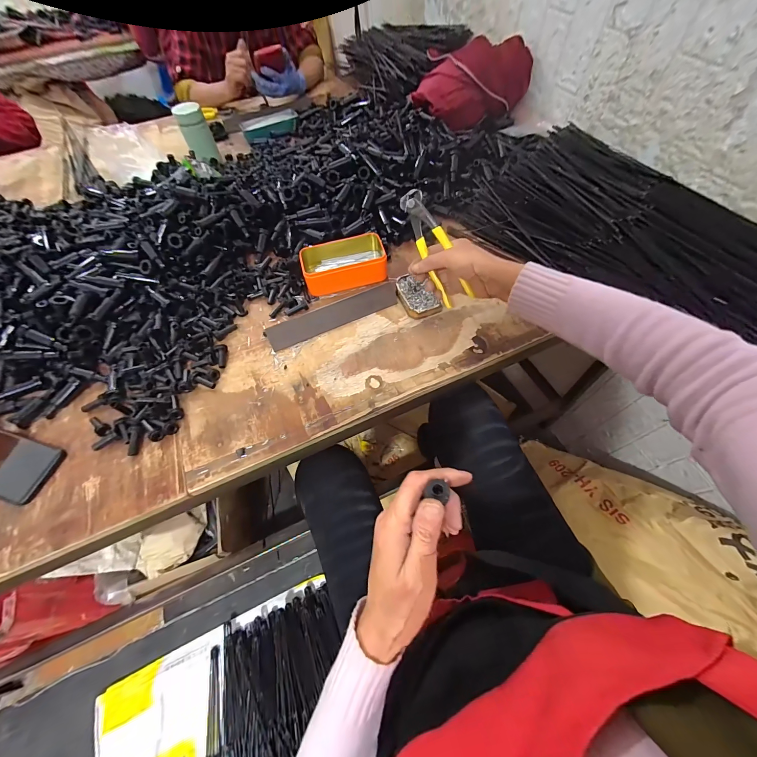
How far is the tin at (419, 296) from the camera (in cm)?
54.4
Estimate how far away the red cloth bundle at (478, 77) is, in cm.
72.5
